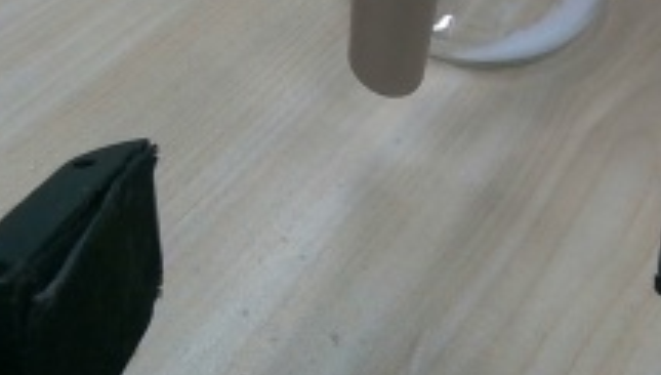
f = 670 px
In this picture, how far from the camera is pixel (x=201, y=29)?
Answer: approximately 0.192 m
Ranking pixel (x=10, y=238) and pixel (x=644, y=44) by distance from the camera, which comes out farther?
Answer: pixel (x=644, y=44)
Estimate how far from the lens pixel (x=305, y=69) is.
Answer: approximately 0.184 m
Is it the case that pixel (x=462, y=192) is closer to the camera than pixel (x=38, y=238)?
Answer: no
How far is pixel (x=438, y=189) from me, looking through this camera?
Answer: approximately 0.162 m
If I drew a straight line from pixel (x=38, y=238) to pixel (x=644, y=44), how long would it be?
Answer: approximately 0.175 m
